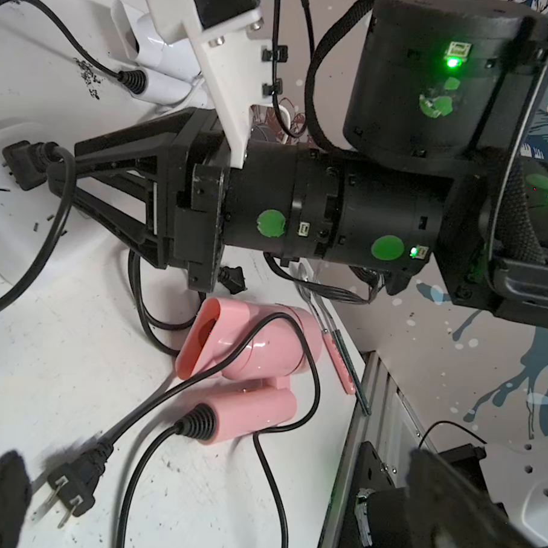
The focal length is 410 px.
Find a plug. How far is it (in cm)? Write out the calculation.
Position in the image: (74, 481)
Edge pixels: (50, 473), (94, 488)
Apparent span = √((94 − 50)² + (488 − 473)²) = 46 px
Physical span ≈ 2.6 cm
Distance from the camera = focal length × physical span / apparent span = 410 × 2.6 / 46 = 23.2 cm
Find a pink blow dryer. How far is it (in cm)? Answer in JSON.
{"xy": [263, 405], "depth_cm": 35.6}
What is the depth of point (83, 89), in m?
0.411
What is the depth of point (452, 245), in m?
0.205
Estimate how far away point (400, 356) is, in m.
0.697
